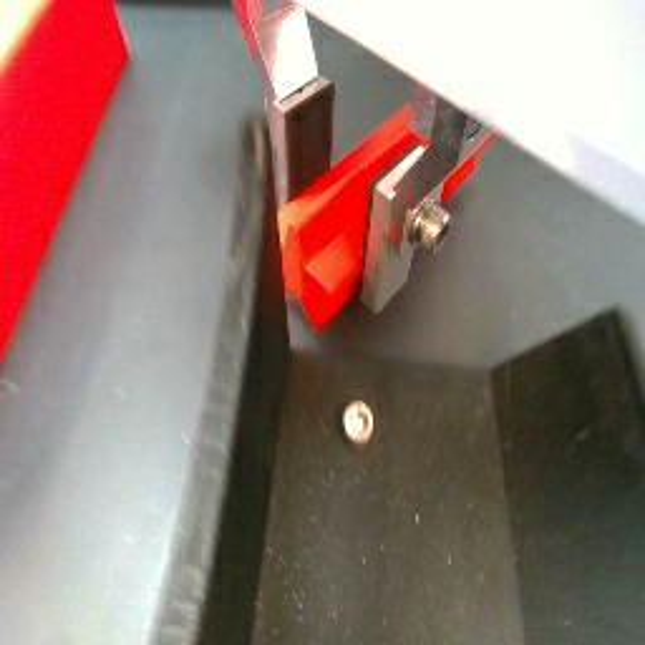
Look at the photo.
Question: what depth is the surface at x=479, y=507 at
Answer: 11.5 centimetres.

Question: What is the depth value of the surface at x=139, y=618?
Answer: 11.0 centimetres.

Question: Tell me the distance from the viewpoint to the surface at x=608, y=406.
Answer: 10.3 centimetres.

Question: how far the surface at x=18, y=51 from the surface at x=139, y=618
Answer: 16.9 centimetres.

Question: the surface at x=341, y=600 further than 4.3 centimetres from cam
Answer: Yes.

